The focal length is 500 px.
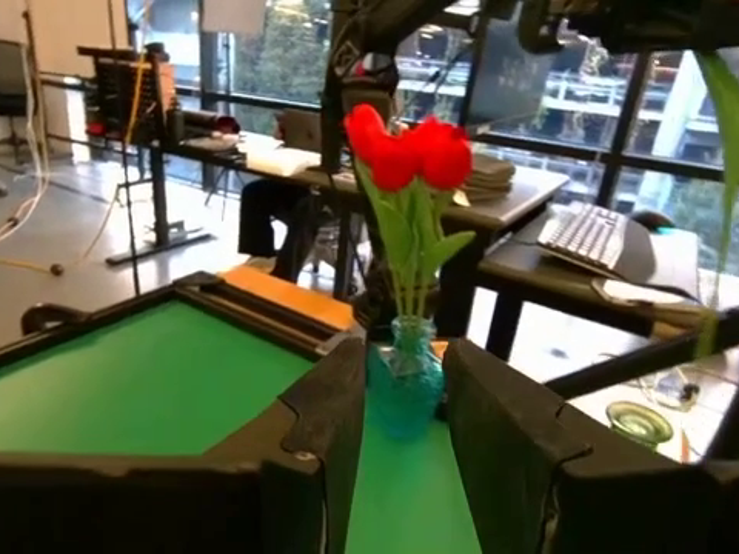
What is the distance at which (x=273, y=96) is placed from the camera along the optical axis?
11.999 feet

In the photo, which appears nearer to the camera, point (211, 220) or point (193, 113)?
point (193, 113)

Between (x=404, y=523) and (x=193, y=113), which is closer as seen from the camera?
(x=404, y=523)

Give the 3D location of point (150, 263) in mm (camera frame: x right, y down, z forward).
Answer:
(-1346, -80, 3006)

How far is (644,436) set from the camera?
39.7cm

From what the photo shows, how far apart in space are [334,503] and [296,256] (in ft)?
8.617

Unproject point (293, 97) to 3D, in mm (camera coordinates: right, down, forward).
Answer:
(-555, -1299, 3601)

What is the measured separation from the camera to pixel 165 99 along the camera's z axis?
7.426 ft

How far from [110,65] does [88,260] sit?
4.076ft

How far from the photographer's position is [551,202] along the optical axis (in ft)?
3.898

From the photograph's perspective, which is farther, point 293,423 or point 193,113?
point 193,113

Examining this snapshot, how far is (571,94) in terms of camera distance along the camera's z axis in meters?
2.973

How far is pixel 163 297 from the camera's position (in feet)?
2.547

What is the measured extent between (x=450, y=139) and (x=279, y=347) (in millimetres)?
423

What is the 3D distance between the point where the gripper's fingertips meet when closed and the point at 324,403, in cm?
3.7

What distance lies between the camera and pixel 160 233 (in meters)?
3.175

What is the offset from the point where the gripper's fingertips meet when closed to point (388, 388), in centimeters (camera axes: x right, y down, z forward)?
(1.3, 9.9, 42.3)

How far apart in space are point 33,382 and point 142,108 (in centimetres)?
199.6

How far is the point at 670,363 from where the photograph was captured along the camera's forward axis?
44.4cm

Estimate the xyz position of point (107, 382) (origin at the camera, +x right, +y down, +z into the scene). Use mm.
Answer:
(-312, 125, 577)

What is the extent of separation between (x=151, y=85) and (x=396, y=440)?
7.246 feet

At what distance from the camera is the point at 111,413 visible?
53.1 cm

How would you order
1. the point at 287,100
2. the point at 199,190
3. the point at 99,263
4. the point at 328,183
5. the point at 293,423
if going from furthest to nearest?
the point at 199,190 > the point at 287,100 > the point at 99,263 > the point at 328,183 > the point at 293,423

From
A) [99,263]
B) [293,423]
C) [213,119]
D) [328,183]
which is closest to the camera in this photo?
[293,423]

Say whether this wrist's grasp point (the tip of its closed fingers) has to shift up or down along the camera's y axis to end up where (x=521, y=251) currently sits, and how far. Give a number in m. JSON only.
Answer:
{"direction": "up", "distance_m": 0.070}

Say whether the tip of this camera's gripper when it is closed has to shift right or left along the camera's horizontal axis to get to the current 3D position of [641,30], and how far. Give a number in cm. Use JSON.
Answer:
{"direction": "right", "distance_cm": 15.3}

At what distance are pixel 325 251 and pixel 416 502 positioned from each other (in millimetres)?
2313
